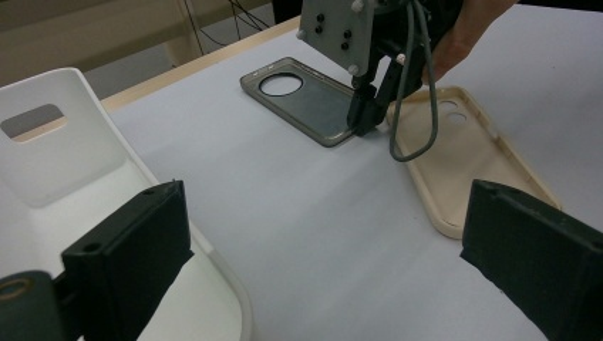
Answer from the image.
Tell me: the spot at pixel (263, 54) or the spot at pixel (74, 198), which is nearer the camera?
spot at pixel (74, 198)
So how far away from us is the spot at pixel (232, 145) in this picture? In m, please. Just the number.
0.303
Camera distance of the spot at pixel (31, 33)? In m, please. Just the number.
1.233
